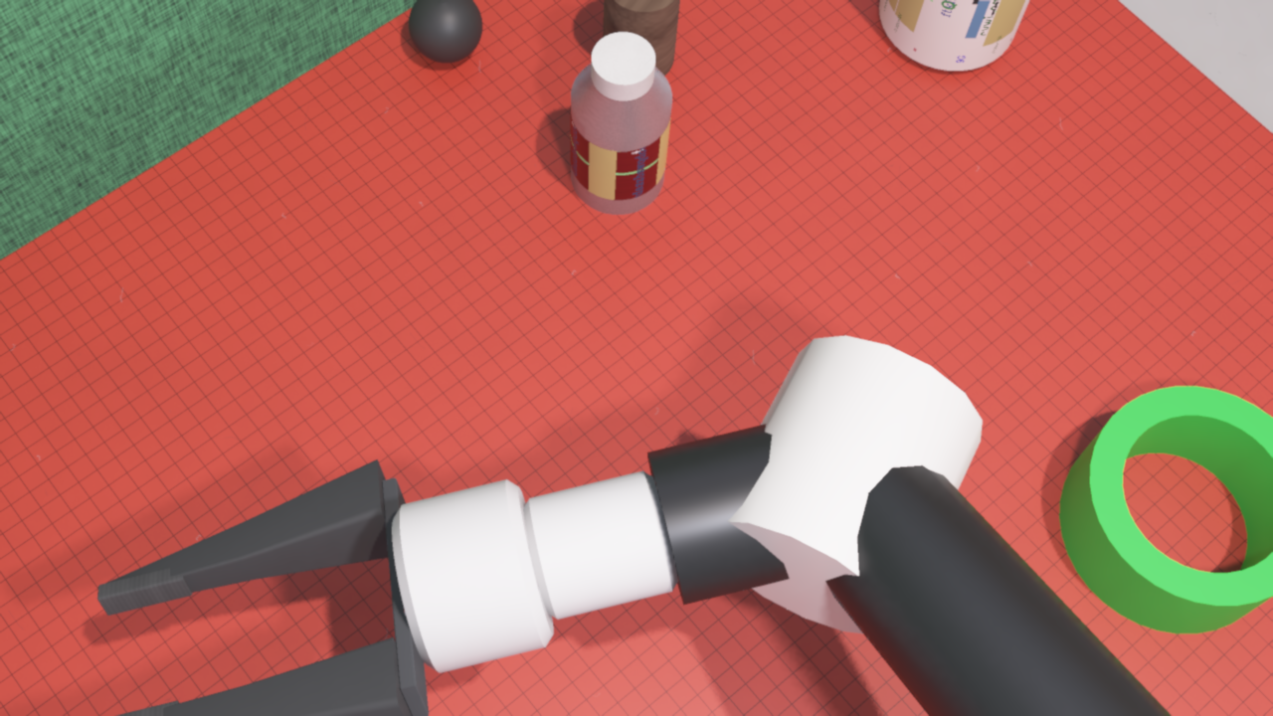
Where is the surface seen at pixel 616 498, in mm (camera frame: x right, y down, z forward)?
(-7, 52, 560)

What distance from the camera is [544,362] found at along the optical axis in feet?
2.485

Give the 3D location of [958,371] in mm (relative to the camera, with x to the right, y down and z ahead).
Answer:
(161, 7, 764)

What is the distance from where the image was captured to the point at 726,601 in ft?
2.327

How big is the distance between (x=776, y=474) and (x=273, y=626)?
0.901 ft

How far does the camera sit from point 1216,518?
0.736 m

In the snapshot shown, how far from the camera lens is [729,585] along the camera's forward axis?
0.560m

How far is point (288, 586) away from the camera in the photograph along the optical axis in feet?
2.310

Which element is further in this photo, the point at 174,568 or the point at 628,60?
the point at 628,60

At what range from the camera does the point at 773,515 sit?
53.6 centimetres

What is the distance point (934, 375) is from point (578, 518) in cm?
14.1

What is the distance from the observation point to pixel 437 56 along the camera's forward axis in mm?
810

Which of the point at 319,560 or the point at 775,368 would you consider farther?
the point at 775,368

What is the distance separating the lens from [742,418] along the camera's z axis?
0.749 m

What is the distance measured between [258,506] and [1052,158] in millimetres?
452

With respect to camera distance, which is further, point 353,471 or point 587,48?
point 587,48

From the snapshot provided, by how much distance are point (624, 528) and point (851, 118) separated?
0.355 meters
